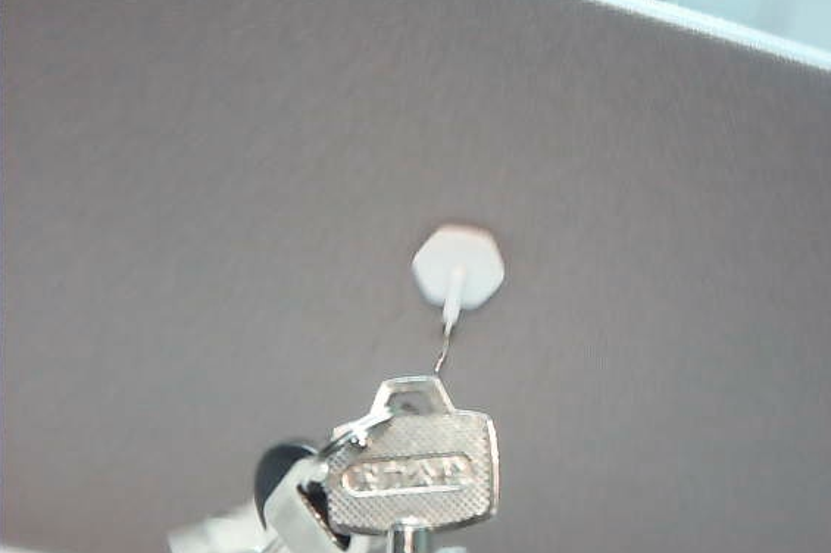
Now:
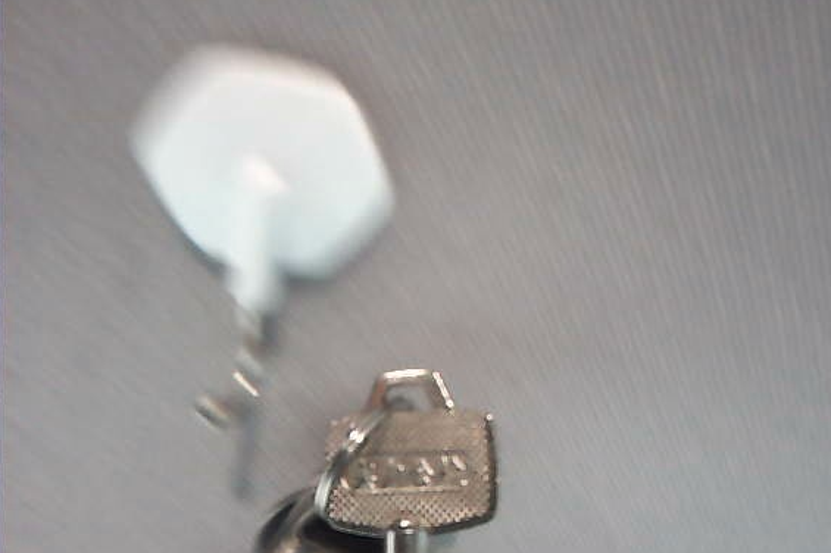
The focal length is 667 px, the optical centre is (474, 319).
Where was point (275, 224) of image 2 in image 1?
[461, 287]
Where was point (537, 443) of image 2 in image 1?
[570, 380]
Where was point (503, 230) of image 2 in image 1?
[552, 287]
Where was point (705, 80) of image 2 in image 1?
[630, 232]
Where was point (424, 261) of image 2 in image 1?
[519, 299]
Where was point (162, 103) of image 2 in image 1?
[422, 244]
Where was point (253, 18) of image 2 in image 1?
[458, 216]
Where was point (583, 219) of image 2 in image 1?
[585, 283]
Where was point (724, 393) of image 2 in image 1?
[657, 357]
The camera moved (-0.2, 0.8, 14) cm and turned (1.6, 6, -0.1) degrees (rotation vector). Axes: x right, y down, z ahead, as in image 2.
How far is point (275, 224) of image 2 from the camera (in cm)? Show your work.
Match in image 1: (461, 287)
Lens distortion: small
Corrected for the turn = (461, 287) rotated by (-1.6, -6, 0.1) degrees = (391, 305)
Shift in x = 391 - 275 = 116 px
Pixels from centre = 391 - 474 = -83 px
Depth = (focal length * move right - pixels from centre * move ahead) / shift = (667 * (-0.2) - (-83) * 14) / 116 = (-133.4 - (-1162)) / 116 = 1028.6 / 116 = 8.9 cm
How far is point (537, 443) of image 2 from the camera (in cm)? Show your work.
Match in image 1: (570, 380)
Lens distortion: small
Corrected for the turn = (570, 380) rotated by (-1.6, -6, 0.1) degrees = (500, 398)
Shift in y = 398 - 443 = -45 px
Pixels from centre = 398 - 319 = 79 px
Depth = (focal length * move down - pixels from centre * move ahead) / shift = (667 * 0.8 - 79 * 14) / (-45) = (533.6 - 1106) / (-45) = -572.4 / (-45) = 12.7 cm
